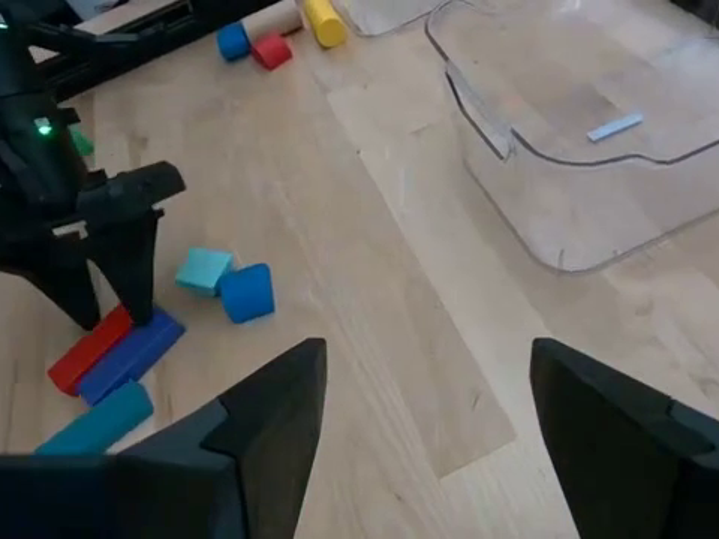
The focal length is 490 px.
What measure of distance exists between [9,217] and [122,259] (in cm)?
6.3

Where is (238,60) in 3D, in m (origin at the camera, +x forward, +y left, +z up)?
(0.538, 0.131, 0.228)

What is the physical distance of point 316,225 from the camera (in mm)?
373

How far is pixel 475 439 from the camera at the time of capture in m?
0.26

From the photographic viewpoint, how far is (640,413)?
0.220 ft

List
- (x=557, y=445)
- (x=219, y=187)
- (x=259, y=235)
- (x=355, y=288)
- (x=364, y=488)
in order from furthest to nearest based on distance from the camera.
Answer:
(x=219, y=187) → (x=259, y=235) → (x=355, y=288) → (x=364, y=488) → (x=557, y=445)

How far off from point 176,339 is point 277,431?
0.30m

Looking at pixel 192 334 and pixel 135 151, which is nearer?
pixel 192 334

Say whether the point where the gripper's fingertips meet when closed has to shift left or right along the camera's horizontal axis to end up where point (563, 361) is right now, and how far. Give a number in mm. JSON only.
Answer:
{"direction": "right", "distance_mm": 22}

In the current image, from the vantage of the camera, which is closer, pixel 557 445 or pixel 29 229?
pixel 557 445

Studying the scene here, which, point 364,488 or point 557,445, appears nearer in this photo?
point 557,445

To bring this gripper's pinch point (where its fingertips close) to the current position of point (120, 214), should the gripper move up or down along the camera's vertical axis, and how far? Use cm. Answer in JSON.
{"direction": "up", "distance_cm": 5.2}

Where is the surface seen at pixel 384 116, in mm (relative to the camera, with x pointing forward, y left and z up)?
(422, -22, 133)

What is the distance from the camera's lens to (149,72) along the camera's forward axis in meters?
0.58

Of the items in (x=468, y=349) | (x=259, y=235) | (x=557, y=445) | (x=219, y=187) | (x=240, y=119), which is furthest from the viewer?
(x=240, y=119)

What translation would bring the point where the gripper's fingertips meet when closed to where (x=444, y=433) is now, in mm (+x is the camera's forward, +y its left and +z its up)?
(155, -30, -71)

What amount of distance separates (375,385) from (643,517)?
9.02 inches

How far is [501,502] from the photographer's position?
0.24 meters

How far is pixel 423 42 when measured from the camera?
1.526ft

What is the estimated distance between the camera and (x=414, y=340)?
29.9 cm

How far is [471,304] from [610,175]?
136mm

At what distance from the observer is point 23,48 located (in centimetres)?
29.8

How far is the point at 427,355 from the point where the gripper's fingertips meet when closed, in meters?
0.19

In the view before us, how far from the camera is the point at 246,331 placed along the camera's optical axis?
33.7 centimetres

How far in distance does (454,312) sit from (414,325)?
27mm

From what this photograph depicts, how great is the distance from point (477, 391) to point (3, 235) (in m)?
0.28

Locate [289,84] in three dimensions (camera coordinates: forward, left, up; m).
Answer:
(0.486, 0.068, 0.183)
